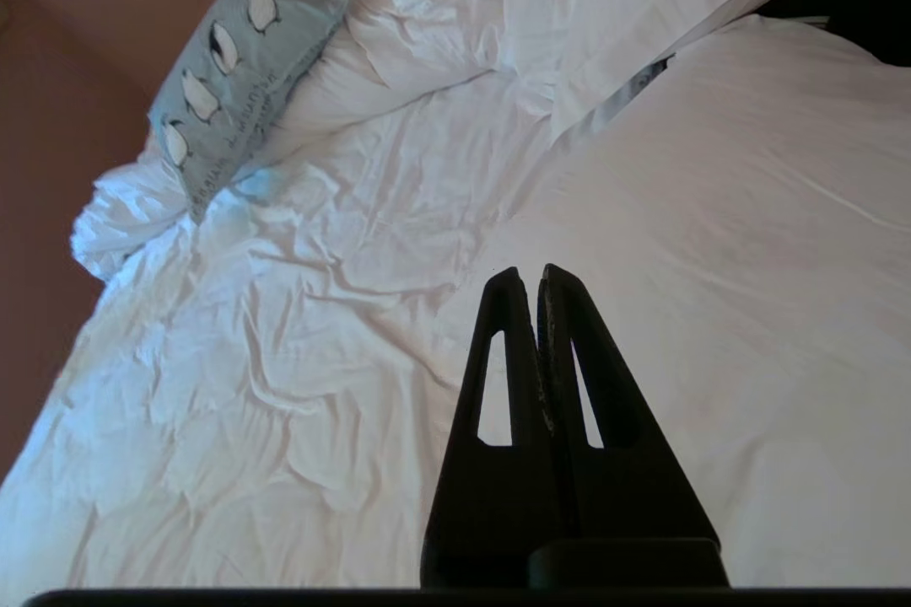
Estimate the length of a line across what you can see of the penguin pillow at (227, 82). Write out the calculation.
Real size ≈ 22.5 cm
Edge pixels: (182, 52), (278, 115)
Size in pixels = √((278 - 182)² + (115 - 52)²) = 115 px
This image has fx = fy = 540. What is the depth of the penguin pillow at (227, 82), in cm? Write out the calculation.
Depth = focal length · real size / size in pixels = 540 · 22.5 / 115 = 105.7 cm
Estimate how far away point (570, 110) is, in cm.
66.0
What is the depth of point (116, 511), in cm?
89.3
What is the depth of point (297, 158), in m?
1.19
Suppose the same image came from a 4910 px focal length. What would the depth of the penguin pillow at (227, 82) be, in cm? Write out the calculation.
Depth = focal length · real size / size in pixels = 4910 · 22.5 / 115 = 960.7 cm
